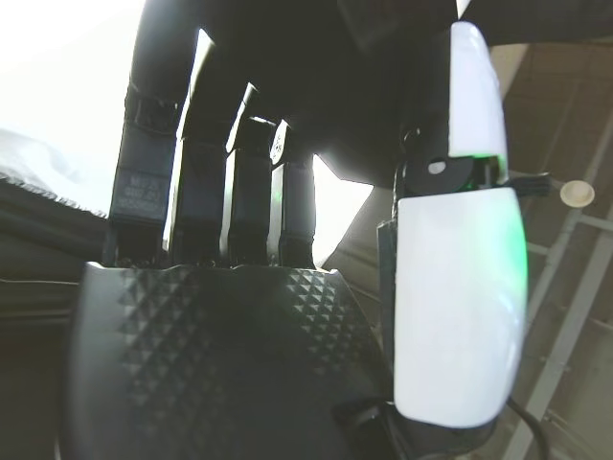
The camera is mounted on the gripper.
Estimate the depth separation of the spot at (593, 329) relative to the spot at (107, 160). Answer: 5.6 ft
Estimate the depth separation of the spot at (584, 382) relative to the spot at (544, 21). Answer: 3.6 ft
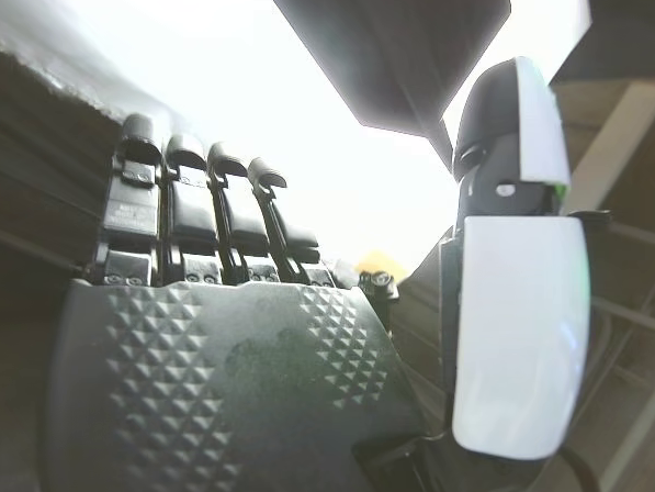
Estimate the depth separation of the spot at (600, 436) relative to the spot at (307, 182). Answer: 4.0 ft
Estimate the depth separation of the spot at (586, 405) relative to the spot at (11, 225). Answer: 4.7 ft
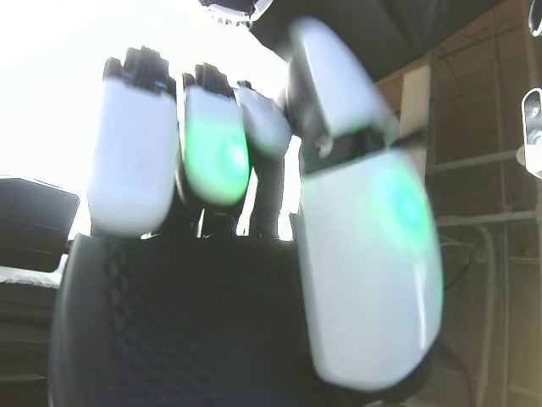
Estimate the depth separation of the spot at (522, 387) relative to the spot at (418, 25). Answer: 2.1 ft
